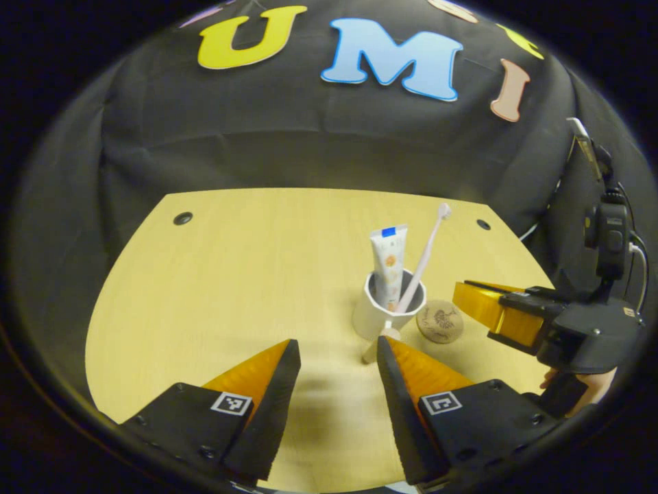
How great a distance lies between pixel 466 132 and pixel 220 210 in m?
0.746

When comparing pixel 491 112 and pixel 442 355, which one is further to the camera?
pixel 491 112

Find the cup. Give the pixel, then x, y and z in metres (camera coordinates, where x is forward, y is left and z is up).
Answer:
(381, 315), at (0.240, -0.061, -0.092)

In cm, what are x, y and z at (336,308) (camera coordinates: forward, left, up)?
(34.1, -1.1, -11.2)

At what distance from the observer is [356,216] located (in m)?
0.547

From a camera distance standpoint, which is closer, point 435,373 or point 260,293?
point 435,373

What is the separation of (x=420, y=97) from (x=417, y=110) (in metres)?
0.047

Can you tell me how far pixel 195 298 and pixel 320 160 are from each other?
19.00 inches

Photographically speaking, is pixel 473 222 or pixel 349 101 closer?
pixel 349 101

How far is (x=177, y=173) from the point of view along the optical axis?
0.524 metres

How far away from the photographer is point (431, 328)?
319 millimetres

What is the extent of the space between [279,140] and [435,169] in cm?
46.1

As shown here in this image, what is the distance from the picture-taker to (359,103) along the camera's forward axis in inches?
17.21

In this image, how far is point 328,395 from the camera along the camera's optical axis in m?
0.229

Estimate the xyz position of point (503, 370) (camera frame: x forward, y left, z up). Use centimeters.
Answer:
(23.6, -31.1, -25.1)

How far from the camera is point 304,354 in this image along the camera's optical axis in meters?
0.276

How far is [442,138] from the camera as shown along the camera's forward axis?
498 mm

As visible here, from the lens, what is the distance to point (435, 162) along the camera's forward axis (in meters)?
0.557
